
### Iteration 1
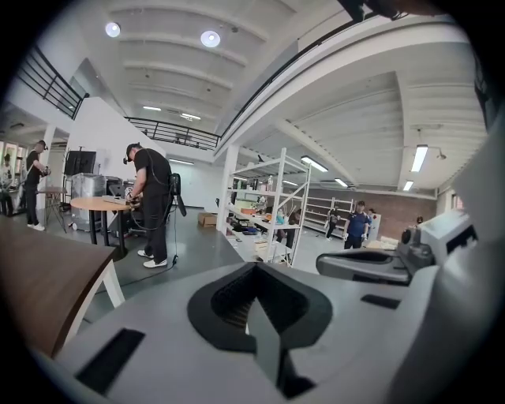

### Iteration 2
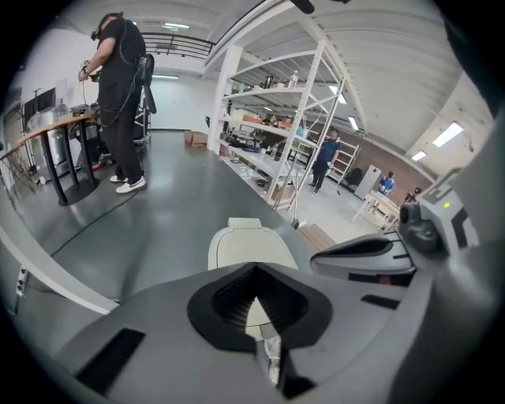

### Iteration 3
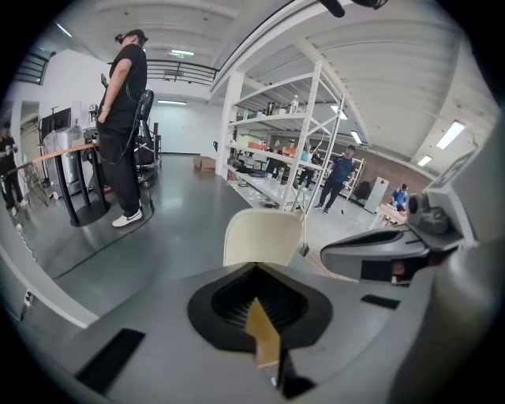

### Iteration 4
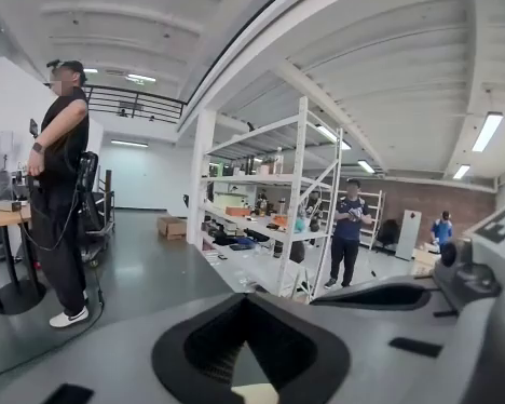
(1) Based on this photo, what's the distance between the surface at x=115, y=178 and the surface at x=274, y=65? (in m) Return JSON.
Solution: {"value_m": 4.96}
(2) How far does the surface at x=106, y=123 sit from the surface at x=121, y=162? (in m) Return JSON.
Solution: {"value_m": 1.36}
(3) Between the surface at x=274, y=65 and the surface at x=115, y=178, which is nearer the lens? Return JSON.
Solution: {"value": "surface at x=274, y=65"}
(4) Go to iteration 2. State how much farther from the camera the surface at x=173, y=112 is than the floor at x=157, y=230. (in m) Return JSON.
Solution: {"value_m": 2.60}
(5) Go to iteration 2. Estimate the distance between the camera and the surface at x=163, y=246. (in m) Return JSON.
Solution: {"value_m": 0.59}
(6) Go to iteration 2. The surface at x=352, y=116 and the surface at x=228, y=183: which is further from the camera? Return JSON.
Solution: {"value": "surface at x=352, y=116"}
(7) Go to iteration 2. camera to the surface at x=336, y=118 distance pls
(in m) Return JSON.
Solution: {"value_m": 3.92}
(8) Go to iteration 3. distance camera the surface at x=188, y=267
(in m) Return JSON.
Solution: {"value_m": 0.68}
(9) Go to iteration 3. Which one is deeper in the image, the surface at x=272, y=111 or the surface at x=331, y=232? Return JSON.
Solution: {"value": "surface at x=331, y=232"}
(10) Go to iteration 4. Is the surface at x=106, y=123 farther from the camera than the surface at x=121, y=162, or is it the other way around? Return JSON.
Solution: {"value": "surface at x=121, y=162"}
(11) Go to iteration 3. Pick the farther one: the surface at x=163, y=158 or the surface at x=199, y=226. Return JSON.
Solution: {"value": "surface at x=163, y=158"}
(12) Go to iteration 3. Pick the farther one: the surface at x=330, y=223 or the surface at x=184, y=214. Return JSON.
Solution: {"value": "surface at x=330, y=223"}
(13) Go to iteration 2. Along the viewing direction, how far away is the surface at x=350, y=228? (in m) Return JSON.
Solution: {"value_m": 2.09}
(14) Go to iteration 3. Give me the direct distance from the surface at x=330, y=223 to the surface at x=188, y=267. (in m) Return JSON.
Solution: {"value_m": 2.74}
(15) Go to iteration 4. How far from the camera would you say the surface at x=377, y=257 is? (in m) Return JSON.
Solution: {"value_m": 4.02}
